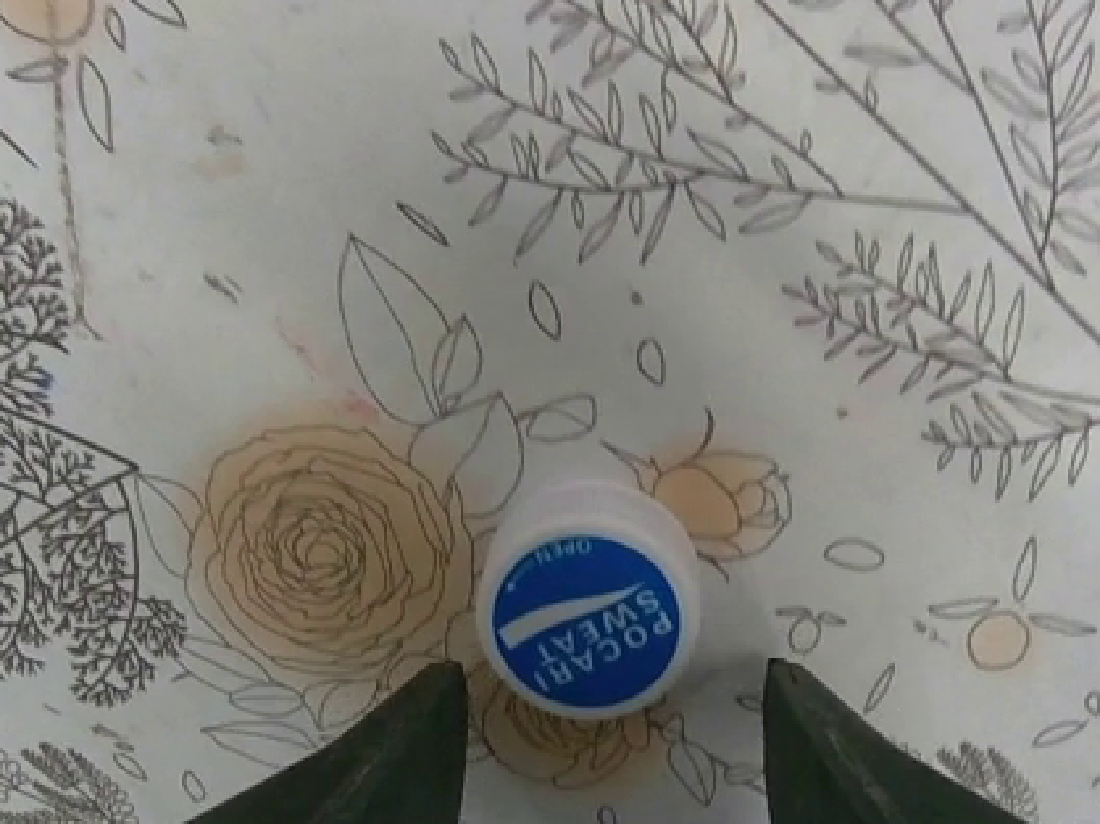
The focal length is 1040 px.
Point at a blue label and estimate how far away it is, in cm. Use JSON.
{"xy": [585, 622], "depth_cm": 13.4}
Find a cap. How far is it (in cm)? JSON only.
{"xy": [590, 569], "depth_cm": 13.2}
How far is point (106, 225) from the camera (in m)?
0.133
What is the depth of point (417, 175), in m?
0.130
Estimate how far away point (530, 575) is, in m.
0.132
